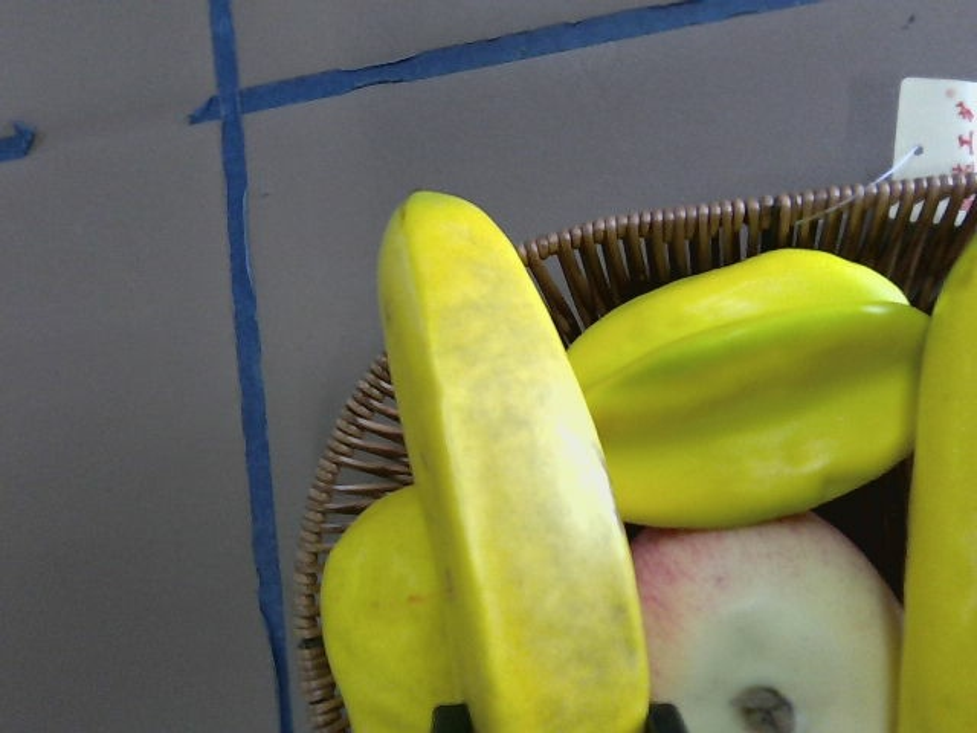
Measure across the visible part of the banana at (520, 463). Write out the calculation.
Actual size ≈ 3.7 cm
Endpoints: (416, 486), (598, 446)
Apparent size = √((598 - 416)² + (486 - 446)²) = 186 px
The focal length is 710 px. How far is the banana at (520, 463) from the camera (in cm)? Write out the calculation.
Distance = focal length · actual size / apparent size = 710 · 3.7 / 186 = 14.1 cm
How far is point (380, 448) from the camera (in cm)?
22.2
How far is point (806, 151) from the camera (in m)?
0.24
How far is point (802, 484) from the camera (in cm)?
16.9
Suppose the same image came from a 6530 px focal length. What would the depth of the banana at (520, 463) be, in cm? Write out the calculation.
Distance = focal length · actual size / apparent size = 6530 · 3.7 / 186 = 129.9 cm
